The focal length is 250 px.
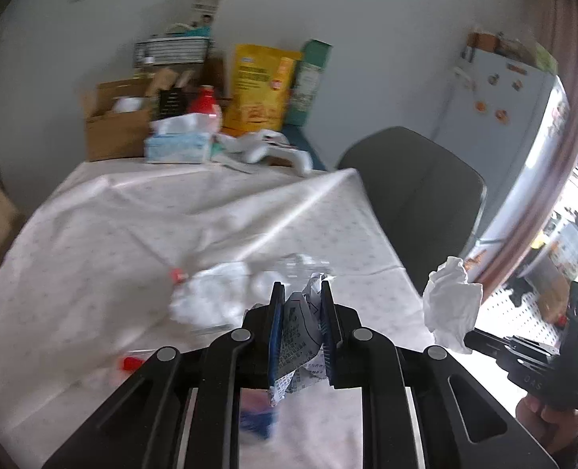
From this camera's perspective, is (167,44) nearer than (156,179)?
No

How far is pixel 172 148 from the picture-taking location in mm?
449

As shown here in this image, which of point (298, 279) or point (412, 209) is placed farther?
point (412, 209)

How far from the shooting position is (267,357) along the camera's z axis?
0.229 ft

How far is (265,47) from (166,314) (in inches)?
28.46

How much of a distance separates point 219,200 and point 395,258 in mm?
327

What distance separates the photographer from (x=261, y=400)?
0.18m

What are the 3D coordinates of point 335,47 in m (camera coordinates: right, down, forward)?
(0.177, -0.742, 0.751)

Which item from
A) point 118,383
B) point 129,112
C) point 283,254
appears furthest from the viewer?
point 129,112

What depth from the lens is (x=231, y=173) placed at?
49.1 cm

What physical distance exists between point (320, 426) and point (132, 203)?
41.9 centimetres

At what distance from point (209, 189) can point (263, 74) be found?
1.450 feet

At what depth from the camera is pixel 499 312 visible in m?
1.32

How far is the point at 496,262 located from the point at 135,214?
1676 mm

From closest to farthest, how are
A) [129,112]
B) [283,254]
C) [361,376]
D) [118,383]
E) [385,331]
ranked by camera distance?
[361,376], [118,383], [385,331], [283,254], [129,112]

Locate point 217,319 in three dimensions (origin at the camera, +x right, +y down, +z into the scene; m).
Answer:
(-0.072, 0.086, 0.231)

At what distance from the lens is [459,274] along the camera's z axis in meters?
0.20

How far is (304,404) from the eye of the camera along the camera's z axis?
20.0 centimetres

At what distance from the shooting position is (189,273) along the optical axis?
28.1 centimetres

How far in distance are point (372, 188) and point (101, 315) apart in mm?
742

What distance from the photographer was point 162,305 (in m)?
0.24

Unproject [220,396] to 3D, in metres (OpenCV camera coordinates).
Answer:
(-0.018, 0.041, 0.051)

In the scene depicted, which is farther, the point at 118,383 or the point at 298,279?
the point at 298,279
